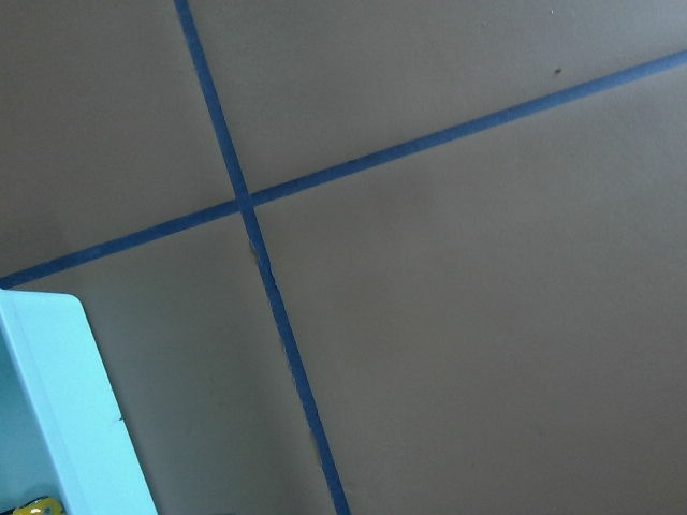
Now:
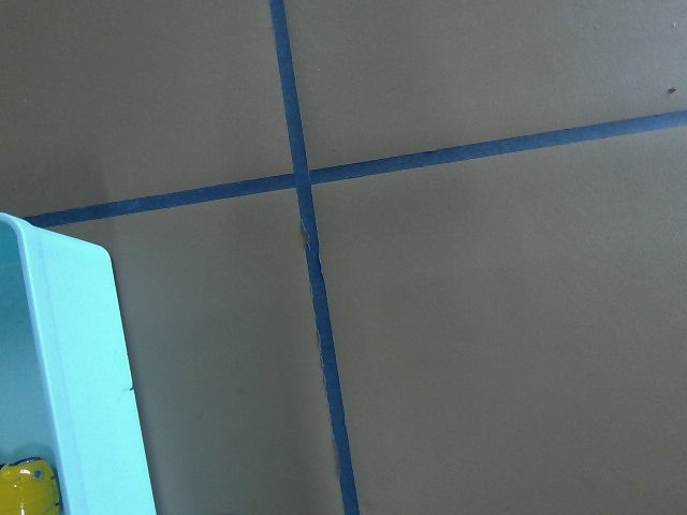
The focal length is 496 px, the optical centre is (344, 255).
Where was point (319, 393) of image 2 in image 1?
[292, 392]
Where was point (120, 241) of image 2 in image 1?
[88, 287]
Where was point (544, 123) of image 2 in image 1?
[452, 119]
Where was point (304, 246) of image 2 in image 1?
[256, 263]
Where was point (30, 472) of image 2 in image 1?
[41, 510]
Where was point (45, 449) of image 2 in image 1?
[50, 487]
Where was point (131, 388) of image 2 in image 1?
[120, 419]
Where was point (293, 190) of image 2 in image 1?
[238, 214]
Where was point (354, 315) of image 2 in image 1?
[312, 318]
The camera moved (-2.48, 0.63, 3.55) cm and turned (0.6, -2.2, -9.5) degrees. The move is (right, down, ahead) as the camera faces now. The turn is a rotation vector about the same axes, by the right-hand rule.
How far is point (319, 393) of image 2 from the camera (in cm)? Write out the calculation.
In image 1: (292, 392)
Lens distortion: small
Without the rotation = (292, 392) rotated by (-0.6, 2.2, 9.5) degrees = (289, 388)
Parallax in x = 289 - 319 = -30 px
Pixels from centre = 289 - 344 = -55 px
Depth = (focal length × move right - pixels from centre × move ahead) / parallax = (496 × (-2.48) - (-55) × 3.55) / (-30) = (-1230.08 - (-195.25)) / (-30) = -1034.83 / (-30) = 34.5 cm
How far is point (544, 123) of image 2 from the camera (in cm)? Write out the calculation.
In image 1: (452, 119)
Lens distortion: small
Without the rotation = (452, 119) rotated by (-0.6, 2.2, 9.5) degrees = (493, 145)
Parallax in x = 493 - 544 = -51 px
Pixels from centre = 493 - 344 = 149 px
Depth = (focal length × move right - pixels from centre × move ahead) / parallax = (496 × (-2.48) - 149 × 3.55) / (-51) = (-1230.08 - 528.95) / (-51) = -1759.03 / (-51) = 34.5 cm
